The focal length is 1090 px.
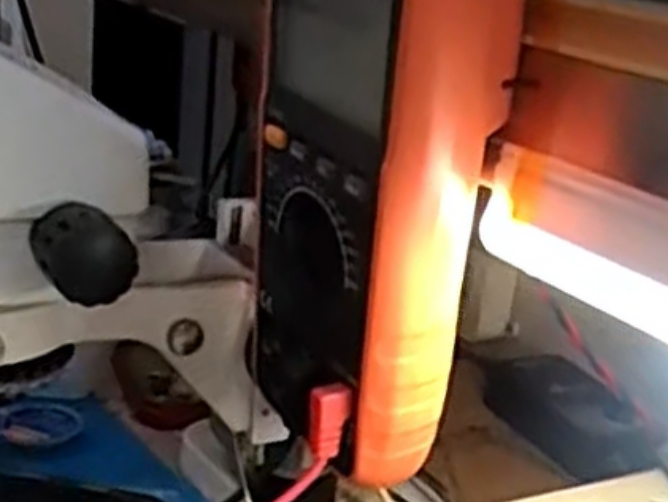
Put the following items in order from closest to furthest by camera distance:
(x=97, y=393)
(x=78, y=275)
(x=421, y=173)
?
(x=421, y=173) → (x=78, y=275) → (x=97, y=393)

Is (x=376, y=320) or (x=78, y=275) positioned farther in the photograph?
(x=78, y=275)

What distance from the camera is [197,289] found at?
1.570 feet

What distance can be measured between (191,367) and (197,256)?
2.59 inches

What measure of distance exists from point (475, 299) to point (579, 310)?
27.8cm

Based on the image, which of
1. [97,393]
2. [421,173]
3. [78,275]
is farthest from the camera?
[97,393]

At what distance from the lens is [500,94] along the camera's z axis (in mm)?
327

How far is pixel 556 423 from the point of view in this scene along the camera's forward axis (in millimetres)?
666

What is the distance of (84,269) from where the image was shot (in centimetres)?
39.0

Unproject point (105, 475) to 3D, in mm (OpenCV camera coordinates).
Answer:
(-127, 125, 612)

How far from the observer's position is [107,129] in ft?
1.353

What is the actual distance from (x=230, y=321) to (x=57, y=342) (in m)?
0.075

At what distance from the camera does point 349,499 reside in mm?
576

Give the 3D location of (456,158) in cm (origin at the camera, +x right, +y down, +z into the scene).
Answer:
(3.6, -2.7, 32.5)

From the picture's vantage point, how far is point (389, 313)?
1.102 feet

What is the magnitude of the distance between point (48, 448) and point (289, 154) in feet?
1.076

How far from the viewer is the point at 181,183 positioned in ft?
3.690

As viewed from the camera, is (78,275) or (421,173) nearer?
(421,173)

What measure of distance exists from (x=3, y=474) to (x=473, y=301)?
0.350m

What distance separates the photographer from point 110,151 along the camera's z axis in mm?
408

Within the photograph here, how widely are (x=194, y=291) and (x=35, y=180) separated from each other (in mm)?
101

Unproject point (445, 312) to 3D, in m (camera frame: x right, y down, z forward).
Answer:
(0.036, 0.020, 0.348)
